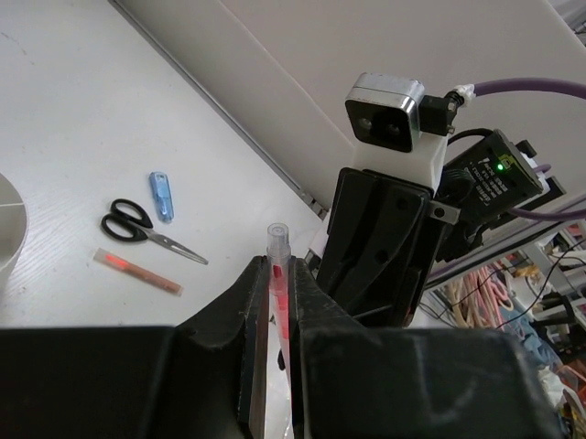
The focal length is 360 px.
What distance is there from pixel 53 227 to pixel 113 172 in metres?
0.126

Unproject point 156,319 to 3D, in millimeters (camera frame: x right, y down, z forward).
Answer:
(-175, 119, 448)

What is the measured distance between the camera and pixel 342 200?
22.3cm

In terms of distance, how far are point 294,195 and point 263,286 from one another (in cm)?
68.9

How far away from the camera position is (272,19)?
0.702 m

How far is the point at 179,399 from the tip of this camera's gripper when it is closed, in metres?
0.109

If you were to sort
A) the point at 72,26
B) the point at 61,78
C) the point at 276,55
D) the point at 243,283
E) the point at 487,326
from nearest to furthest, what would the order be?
the point at 243,283
the point at 61,78
the point at 72,26
the point at 276,55
the point at 487,326

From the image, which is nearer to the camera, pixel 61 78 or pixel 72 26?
pixel 61 78

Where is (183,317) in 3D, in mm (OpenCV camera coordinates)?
(-149, 124, 474)

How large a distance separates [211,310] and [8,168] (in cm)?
47.5

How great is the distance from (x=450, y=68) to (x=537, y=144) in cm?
21.5

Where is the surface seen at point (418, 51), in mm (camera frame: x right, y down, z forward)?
(224, -315, 647)

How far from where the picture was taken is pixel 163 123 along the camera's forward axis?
64.0cm

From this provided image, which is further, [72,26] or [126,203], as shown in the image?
[72,26]

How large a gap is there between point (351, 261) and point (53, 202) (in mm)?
405

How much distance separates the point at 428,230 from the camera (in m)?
0.224

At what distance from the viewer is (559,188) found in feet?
1.607

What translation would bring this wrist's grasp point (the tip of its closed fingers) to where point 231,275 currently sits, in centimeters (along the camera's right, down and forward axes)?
(-9.5, 6.4, 41.3)

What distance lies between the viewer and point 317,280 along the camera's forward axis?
0.709 feet

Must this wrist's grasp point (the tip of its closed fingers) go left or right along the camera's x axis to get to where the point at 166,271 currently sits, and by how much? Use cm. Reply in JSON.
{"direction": "left", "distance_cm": 17.3}

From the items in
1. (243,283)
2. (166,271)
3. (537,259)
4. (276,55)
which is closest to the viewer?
(243,283)

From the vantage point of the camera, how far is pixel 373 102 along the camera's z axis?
0.204 m

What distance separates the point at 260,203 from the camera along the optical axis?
701mm

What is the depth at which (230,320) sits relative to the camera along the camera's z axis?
0.267ft

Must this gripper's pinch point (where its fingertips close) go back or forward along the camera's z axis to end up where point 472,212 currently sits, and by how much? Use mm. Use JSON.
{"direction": "forward", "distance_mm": 109}

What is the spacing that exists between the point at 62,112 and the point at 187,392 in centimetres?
60.2

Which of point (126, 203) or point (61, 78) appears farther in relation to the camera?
point (61, 78)
